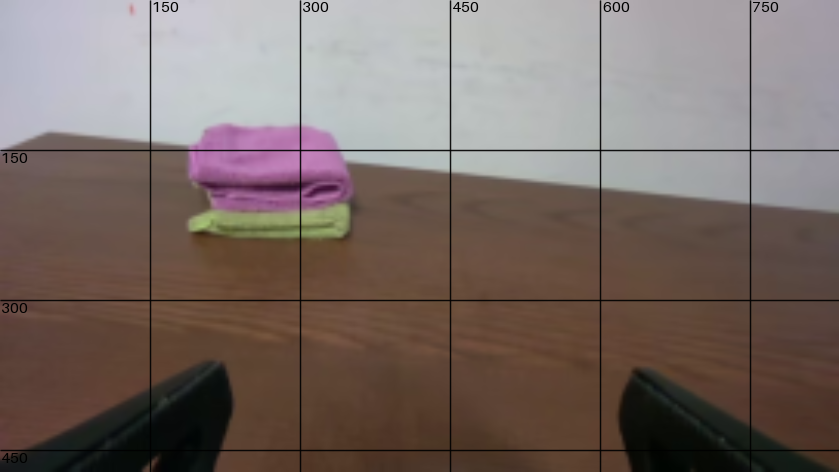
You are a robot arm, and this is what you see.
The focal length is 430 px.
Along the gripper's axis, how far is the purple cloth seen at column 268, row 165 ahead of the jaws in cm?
35.0 centimeters
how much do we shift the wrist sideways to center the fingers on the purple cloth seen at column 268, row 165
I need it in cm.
15.6 centimeters left
